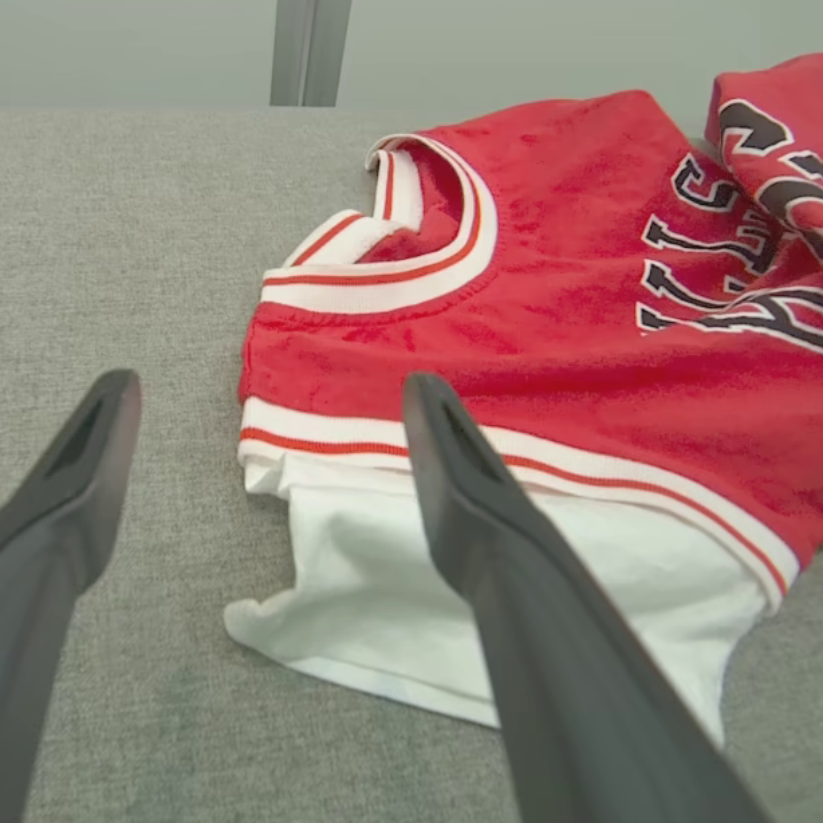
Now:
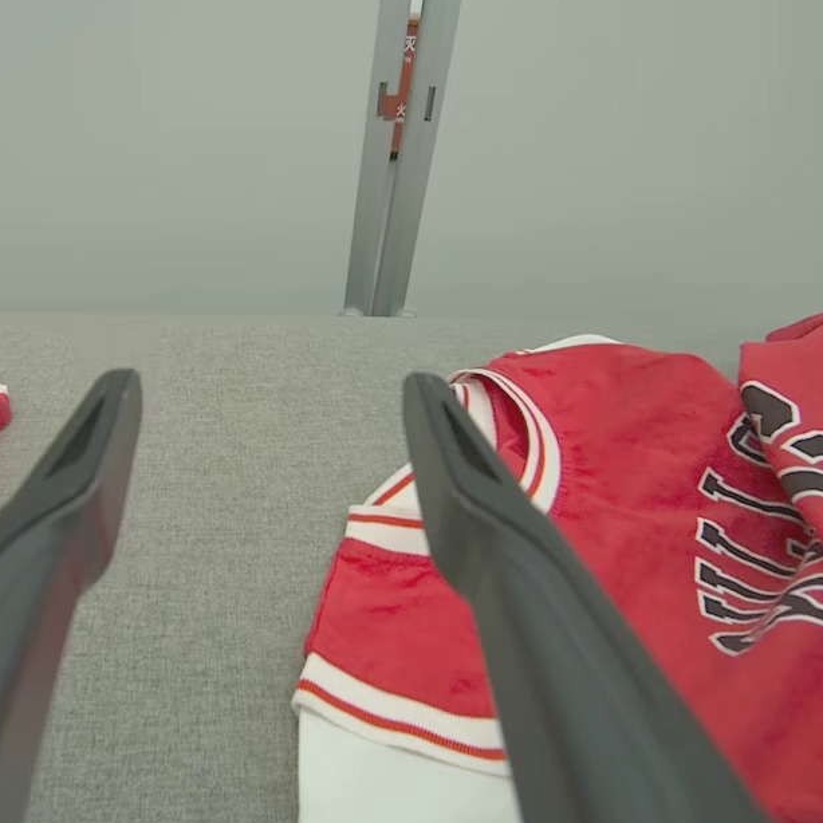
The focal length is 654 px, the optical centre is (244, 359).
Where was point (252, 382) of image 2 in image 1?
[151, 159]
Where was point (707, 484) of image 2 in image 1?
[651, 232]
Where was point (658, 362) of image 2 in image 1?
[603, 106]
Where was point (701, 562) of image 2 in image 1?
[644, 301]
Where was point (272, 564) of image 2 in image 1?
[166, 332]
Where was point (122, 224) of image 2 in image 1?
[11, 22]
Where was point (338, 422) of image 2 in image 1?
[248, 194]
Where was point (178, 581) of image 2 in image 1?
[55, 353]
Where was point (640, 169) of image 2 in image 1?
out of view
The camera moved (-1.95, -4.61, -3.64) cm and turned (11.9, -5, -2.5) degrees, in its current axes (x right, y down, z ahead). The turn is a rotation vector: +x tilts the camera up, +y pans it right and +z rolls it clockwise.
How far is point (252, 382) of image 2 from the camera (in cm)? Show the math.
In image 1: (151, 159)
Lens distortion: small
Without the rotation = (151, 159) rotated by (-11.9, 5, 2.5) degrees = (217, 299)
Disparity in y = 299 - 382 = -83 px
Pixels from centre = 299 - 359 = -60 px
Depth = (focal length · move down - pixels from centre · move ahead) / disparity = (654 · (-4.61) - (-60) · (-3.64)) / (-83) = (-3014.94 - 218.4) / (-83) = -3233.34 / (-83) = 39.0 cm
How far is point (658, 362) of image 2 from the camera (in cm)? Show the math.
In image 1: (603, 106)
Lens distortion: small
Without the rotation = (603, 106) rotated by (-11.9, 5, 2.5) degrees = (667, 260)
Disparity in y = 260 - 362 = -102 px
Pixels from centre = 260 - 359 = -99 px
Depth = (focal length · move down - pixels from centre · move ahead) / disparity = (654 · (-4.61) - (-99) · (-3.64)) / (-102) = (-3014.94 - 360.36) / (-102) = -3375.3 / (-102) = 33.1 cm
